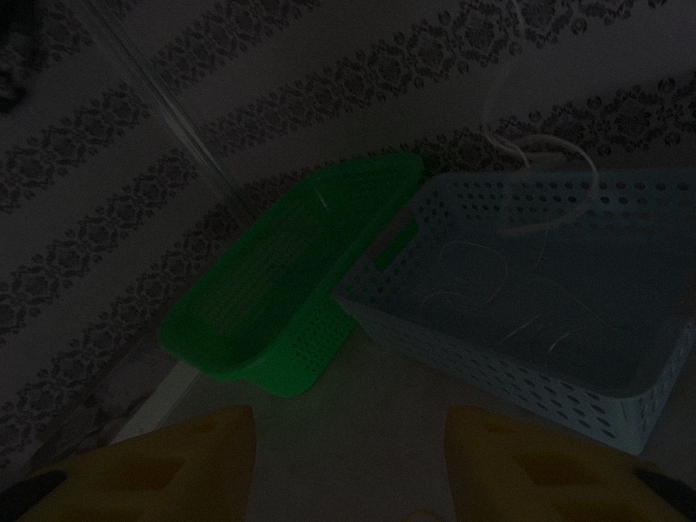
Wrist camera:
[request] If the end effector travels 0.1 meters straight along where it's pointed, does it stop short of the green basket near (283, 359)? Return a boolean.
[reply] True
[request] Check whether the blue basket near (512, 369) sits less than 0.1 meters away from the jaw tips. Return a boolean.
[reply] False
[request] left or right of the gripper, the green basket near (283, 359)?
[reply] Left
